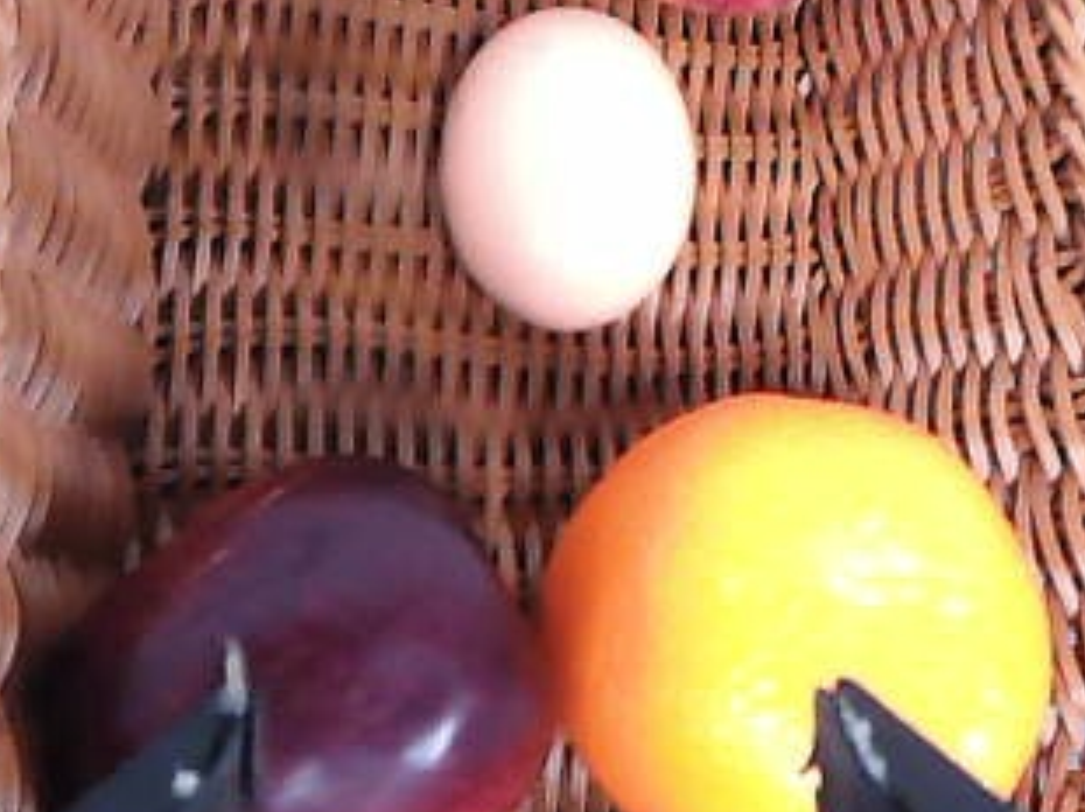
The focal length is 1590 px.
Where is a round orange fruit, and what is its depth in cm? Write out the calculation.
Position in the image: (775, 547)
Endpoints: (589, 761), (996, 508)
Apparent span = sqrt((996 - 589)^2 + (761 - 508)^2) = 479 px
Actual span: about 7.3 cm
Depth = focal length * actual span / apparent span = 1590 * 7.3 / 479 = 24.2 cm
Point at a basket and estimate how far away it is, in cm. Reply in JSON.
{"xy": [176, 264], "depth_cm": 27.4}
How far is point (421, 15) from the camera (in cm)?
30.3
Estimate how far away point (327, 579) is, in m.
0.207
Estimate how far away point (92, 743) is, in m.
0.210
